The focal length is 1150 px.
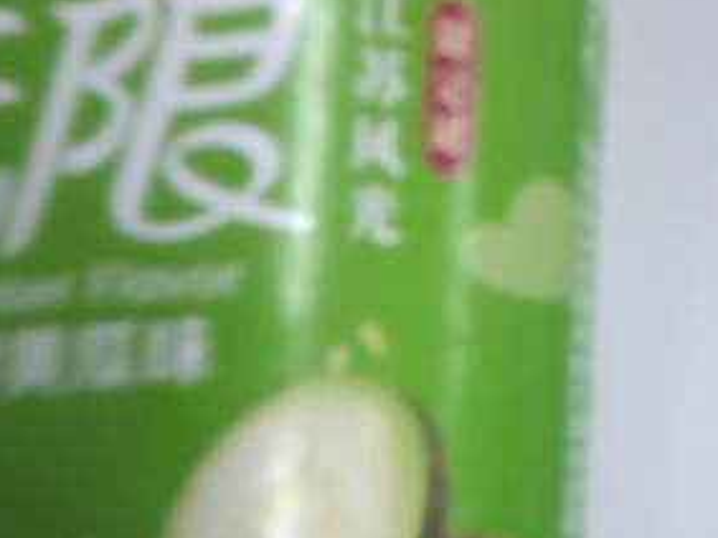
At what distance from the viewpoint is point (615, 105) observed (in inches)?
6.53

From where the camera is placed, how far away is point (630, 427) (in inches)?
6.39

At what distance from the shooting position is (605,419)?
16.1 centimetres

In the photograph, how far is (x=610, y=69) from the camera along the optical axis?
0.166m

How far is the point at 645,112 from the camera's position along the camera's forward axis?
167 mm
